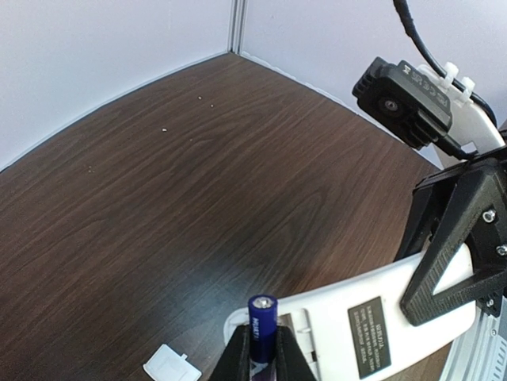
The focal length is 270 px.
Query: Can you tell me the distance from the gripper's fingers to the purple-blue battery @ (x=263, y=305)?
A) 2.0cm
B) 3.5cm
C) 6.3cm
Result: A
